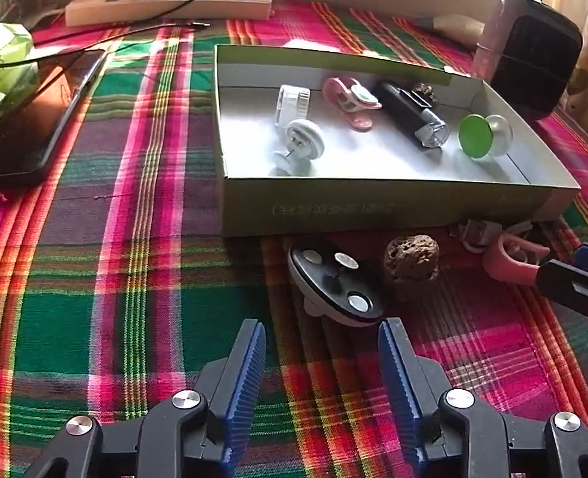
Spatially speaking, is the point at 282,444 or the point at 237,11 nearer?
the point at 282,444

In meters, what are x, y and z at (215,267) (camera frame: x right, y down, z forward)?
(-0.034, 0.013, 0.157)

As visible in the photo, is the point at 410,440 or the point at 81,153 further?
the point at 81,153

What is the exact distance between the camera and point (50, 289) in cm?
13.5

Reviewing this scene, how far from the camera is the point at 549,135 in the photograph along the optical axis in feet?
1.099

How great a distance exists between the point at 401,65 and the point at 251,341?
0.251 m

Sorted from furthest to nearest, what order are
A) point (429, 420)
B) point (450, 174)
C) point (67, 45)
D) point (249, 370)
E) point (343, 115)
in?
1. point (67, 45)
2. point (343, 115)
3. point (450, 174)
4. point (249, 370)
5. point (429, 420)

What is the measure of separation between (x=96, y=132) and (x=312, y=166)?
0.458 ft

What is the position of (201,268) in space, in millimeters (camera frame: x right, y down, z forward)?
(-40, 13, 156)

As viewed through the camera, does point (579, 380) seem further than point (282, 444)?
Yes

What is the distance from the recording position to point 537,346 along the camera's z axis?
0.507ft

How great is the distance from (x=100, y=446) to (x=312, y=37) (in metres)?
0.409

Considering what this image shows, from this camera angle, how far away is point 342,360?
0.458 feet

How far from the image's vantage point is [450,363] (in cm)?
14.4

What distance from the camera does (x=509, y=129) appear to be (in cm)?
23.6

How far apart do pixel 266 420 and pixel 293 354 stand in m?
0.029

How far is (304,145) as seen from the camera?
19.4 cm

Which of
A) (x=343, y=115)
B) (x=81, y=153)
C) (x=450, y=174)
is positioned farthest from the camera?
(x=343, y=115)

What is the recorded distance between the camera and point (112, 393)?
11.5 cm

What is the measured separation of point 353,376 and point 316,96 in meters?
0.204

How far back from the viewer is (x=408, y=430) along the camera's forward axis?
74 millimetres

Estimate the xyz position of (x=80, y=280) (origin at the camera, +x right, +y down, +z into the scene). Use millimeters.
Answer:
(-94, 18, 141)

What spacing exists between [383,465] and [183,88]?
0.258 m
